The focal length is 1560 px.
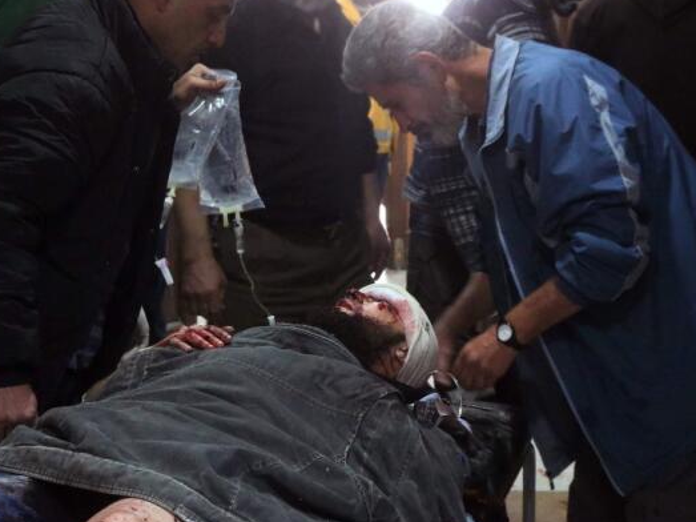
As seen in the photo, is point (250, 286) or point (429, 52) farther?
point (250, 286)

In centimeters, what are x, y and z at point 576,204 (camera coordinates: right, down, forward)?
(37, -9, 255)

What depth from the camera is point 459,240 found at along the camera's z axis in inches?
137

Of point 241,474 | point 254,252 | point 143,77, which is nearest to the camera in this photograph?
point 241,474

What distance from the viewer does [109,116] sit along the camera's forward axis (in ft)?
7.87

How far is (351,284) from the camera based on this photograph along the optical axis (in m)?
4.15

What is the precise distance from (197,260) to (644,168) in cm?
139

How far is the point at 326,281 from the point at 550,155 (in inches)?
63.1

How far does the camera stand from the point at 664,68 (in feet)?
12.8

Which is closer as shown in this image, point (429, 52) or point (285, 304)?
point (429, 52)

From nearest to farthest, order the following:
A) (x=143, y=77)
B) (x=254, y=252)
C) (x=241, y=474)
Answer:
(x=241, y=474) < (x=143, y=77) < (x=254, y=252)

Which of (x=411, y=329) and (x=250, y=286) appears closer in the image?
(x=411, y=329)

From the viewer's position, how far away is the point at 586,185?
2533 mm

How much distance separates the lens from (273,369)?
7.89 feet

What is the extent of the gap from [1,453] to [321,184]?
79.6 inches

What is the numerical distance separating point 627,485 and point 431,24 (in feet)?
2.85

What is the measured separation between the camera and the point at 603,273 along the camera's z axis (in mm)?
2550

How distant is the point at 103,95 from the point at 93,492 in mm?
628

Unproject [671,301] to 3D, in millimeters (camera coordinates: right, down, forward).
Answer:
(547, 69, 2662)

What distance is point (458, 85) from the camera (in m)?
2.70

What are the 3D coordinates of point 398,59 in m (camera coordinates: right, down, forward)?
(0.09, -0.34, 2.68)

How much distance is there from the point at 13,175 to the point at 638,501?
124cm

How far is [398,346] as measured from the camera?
275 centimetres
